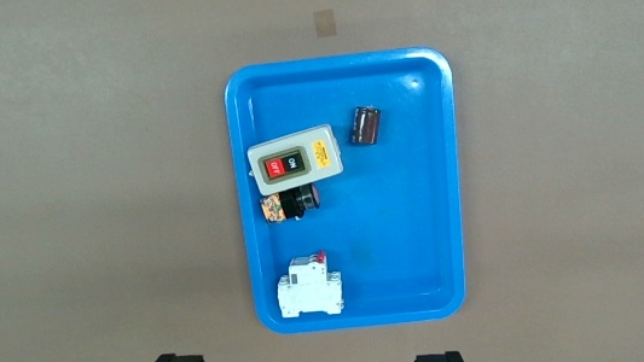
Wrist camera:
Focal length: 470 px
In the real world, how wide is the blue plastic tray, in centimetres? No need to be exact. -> 26
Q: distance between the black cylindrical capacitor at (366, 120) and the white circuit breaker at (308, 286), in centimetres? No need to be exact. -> 21
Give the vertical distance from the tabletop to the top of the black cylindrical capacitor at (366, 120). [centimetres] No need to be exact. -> 3
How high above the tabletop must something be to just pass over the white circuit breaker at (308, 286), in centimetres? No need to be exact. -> 4
